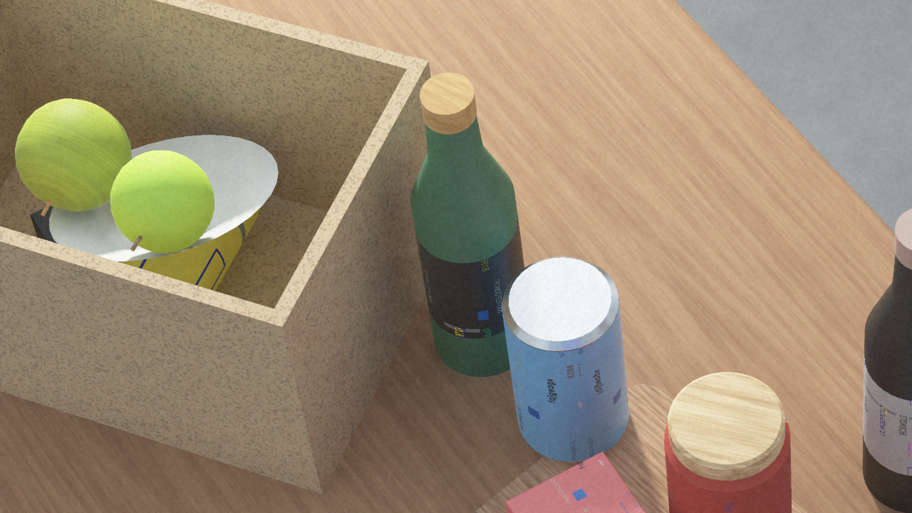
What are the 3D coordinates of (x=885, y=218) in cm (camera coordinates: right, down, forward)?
(40.1, -3.6, 297.7)

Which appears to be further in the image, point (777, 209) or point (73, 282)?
point (777, 209)

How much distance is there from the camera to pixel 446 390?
6.267 ft

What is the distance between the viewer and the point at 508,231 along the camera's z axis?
1.82 meters

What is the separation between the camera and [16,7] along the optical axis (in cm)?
195.9

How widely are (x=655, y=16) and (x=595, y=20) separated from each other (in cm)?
3.9

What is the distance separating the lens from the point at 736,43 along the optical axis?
10.241ft

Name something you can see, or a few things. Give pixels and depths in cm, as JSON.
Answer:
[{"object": "bottle", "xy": [464, 231], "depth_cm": 180.1}, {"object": "jar", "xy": [727, 447], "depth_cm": 170.6}]

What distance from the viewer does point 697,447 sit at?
1708 millimetres

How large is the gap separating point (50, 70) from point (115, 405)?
0.24m

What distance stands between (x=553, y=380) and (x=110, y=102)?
378mm

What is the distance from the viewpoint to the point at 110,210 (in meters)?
1.92

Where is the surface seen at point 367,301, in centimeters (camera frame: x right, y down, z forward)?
(-5.2, 2.6, 185.7)

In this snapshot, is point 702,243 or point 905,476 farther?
point 702,243

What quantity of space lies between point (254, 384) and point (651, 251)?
291 millimetres

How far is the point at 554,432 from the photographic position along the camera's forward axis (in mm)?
1843

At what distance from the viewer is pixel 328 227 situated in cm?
177.7

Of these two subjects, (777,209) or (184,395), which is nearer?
(184,395)
